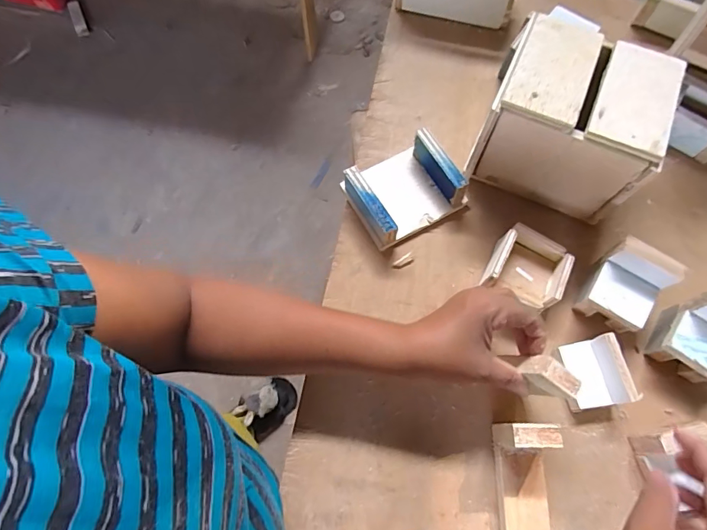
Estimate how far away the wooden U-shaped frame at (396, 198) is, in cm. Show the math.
Edges: (357, 217), (455, 164)
Physical size ≈ 12.7 cm
Apparent size = sqrt((455 - 357)^2 + (217 - 164)^2) = 111 px
Focal length ≈ 430 px
Depth = focal length * physical size / apparent size = 430 * 12.7 / 111 = 49.2 cm
